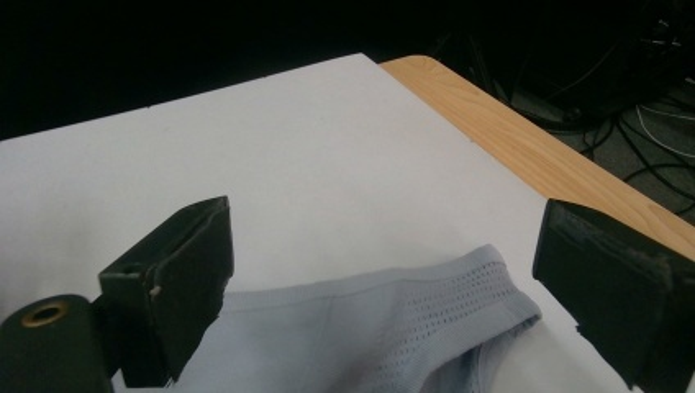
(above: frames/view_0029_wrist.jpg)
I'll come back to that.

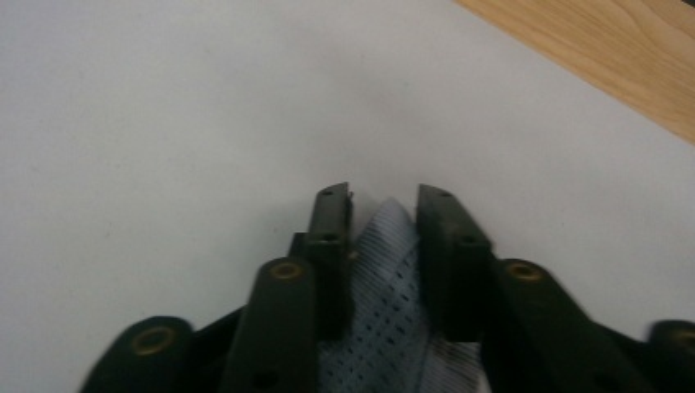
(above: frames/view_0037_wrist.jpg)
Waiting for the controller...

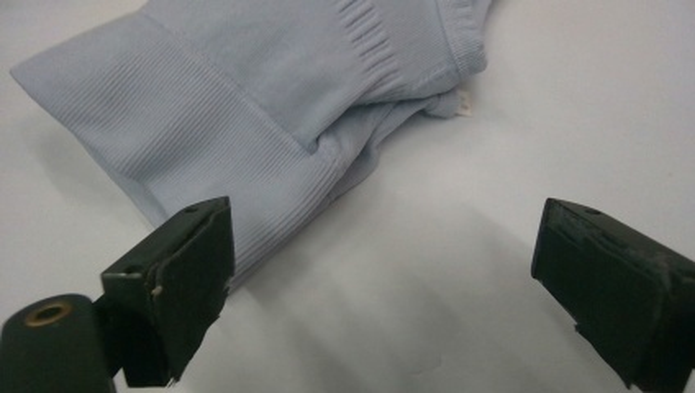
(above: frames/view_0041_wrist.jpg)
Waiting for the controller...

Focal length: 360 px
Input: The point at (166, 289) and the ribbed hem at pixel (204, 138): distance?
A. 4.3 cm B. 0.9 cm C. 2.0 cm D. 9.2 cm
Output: D
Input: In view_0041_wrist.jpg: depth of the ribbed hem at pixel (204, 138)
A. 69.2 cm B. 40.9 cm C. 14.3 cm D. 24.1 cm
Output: C
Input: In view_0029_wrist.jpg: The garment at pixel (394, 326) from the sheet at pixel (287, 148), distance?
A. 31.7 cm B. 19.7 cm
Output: B
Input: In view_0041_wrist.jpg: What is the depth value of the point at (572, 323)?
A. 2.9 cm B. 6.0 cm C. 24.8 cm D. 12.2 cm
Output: D
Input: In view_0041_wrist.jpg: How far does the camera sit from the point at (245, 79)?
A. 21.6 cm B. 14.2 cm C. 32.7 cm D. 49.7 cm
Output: B
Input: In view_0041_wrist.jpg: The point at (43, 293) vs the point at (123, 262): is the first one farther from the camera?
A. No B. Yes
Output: B
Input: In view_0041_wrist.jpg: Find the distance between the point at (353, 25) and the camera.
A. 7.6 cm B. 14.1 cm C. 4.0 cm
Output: B
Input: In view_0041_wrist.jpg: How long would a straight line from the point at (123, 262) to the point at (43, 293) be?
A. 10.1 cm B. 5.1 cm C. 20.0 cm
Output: A
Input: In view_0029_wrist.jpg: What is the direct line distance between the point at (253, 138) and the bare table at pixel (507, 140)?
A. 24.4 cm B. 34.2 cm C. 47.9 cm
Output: A
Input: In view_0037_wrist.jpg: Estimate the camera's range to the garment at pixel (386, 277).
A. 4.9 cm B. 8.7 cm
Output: B
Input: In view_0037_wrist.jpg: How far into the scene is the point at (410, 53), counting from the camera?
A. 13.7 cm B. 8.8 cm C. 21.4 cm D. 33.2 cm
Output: A
